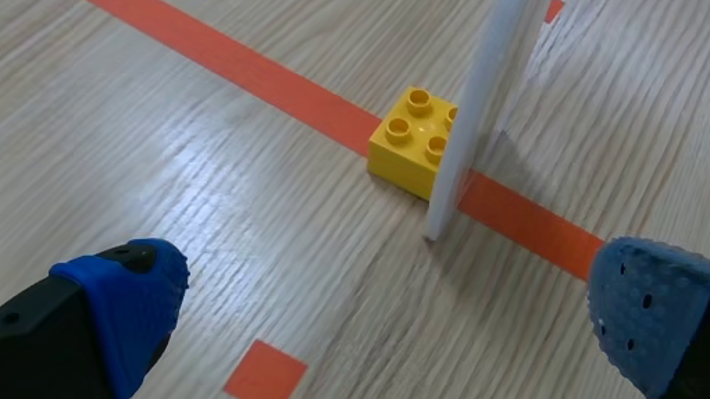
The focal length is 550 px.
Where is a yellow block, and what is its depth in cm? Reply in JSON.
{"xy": [406, 145], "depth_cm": 19.6}
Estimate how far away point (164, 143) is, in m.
0.216
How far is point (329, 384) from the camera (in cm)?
17.7
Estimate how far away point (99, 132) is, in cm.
21.7
